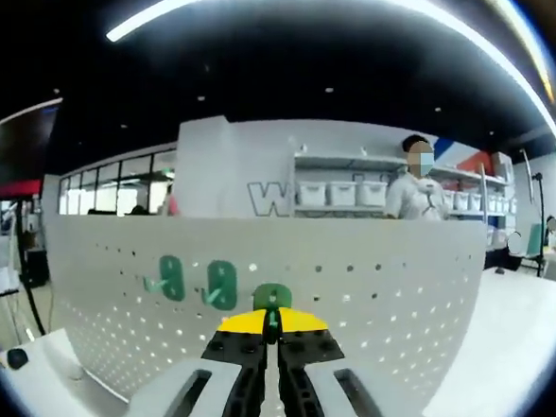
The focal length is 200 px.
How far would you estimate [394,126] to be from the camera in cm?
259.5

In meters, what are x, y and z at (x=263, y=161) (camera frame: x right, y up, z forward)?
(-0.198, 0.647, 2.682)

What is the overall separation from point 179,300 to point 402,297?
0.205 meters

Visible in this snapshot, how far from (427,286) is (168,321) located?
257 mm

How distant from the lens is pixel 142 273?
160 millimetres

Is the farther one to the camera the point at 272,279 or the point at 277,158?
the point at 277,158

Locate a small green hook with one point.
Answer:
[271,297]

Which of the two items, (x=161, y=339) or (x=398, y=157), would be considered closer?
(x=161, y=339)

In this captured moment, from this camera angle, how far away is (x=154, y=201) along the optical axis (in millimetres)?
3233

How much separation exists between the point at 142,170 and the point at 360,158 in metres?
3.906

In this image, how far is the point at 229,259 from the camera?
155mm

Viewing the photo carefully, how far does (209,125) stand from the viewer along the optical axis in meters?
2.623

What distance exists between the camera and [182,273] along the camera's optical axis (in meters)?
0.157

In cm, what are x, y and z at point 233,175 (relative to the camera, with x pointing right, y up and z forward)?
(-61.1, 45.5, 266.8)

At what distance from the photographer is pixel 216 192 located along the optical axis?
255.0cm

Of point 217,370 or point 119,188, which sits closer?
point 217,370

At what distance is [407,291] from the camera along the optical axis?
143 millimetres

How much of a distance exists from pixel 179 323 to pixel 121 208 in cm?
456.3
